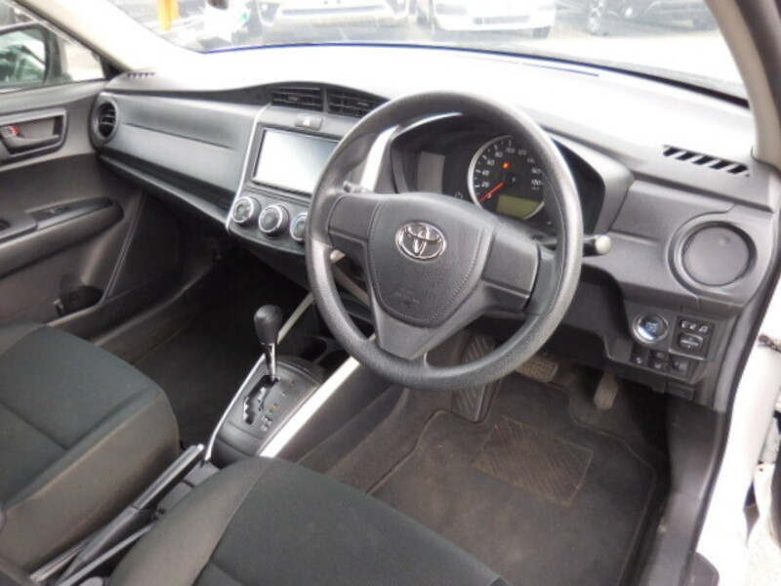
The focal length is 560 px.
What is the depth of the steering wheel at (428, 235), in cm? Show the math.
Edges: (443, 91), (443, 391)
Real span ≈ 38.9 cm
Span in the image = 391 - 91 = 300 px
Distance from the camera = focal length × real span / span in the image = 560 × 38.9 / 300 = 72.6 cm
